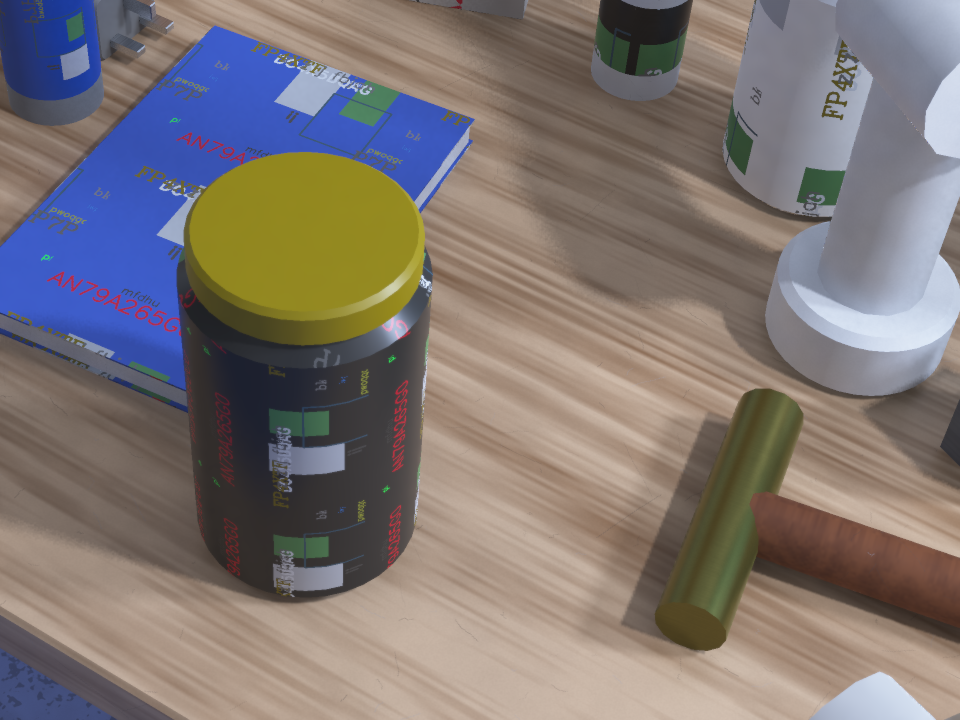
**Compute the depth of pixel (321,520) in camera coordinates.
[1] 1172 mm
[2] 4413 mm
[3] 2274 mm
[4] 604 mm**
4

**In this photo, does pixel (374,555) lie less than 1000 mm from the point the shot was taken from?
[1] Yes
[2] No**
1

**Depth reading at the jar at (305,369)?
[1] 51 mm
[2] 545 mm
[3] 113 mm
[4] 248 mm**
2

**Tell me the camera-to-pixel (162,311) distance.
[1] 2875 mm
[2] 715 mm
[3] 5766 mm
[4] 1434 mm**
2

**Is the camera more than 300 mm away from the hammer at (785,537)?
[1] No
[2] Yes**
2

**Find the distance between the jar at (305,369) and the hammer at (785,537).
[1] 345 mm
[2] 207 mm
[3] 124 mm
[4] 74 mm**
2

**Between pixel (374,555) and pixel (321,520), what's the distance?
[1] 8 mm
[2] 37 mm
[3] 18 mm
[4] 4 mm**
2

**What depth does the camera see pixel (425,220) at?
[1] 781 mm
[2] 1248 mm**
1

